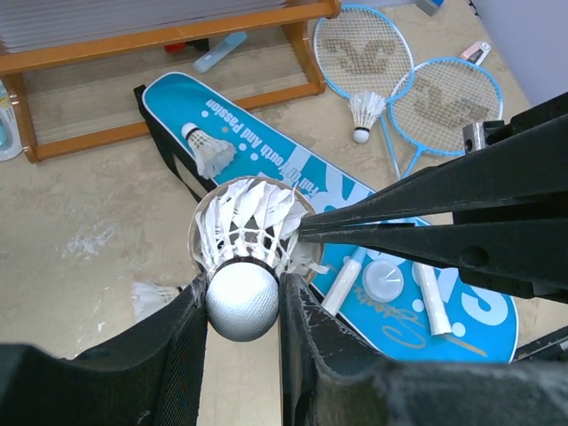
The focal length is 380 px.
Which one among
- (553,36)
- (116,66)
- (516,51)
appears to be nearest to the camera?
(116,66)

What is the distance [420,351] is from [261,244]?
50.9 centimetres

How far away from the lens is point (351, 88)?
0.724 metres

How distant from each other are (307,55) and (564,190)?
65.6 centimetres

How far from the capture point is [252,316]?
0.411ft

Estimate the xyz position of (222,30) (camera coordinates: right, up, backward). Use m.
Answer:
(-0.085, 0.250, -0.522)

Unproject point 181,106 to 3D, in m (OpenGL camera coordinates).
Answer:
(-0.160, 0.165, -0.589)

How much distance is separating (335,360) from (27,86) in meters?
0.722

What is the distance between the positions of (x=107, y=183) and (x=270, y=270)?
1.700 ft

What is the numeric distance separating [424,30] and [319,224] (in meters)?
0.808

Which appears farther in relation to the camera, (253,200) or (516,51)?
(516,51)

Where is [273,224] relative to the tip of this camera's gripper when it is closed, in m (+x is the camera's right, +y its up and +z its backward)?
(0.007, 0.022, -0.018)

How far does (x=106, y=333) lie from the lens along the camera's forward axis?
1.669 feet

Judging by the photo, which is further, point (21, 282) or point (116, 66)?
point (116, 66)

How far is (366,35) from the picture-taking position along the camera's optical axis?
0.778m

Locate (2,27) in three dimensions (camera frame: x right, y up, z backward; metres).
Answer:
(-0.413, 0.272, -0.544)

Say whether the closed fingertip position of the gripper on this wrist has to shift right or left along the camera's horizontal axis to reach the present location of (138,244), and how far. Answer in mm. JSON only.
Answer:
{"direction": "left", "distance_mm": 204}

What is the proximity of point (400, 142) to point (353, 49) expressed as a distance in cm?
21.5

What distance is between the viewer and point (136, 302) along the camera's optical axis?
52.2 centimetres

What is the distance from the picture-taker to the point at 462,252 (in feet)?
0.447

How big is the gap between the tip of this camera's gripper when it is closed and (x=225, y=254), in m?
0.015

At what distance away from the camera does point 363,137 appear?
0.678m

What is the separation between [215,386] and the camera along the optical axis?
0.513 metres

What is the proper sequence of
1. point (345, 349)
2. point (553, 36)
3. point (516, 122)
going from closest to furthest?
point (345, 349) → point (516, 122) → point (553, 36)

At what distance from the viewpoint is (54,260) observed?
52.7cm

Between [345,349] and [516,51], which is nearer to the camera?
[345,349]

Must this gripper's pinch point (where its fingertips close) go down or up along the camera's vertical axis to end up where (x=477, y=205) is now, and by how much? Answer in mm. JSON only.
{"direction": "up", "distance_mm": 29}
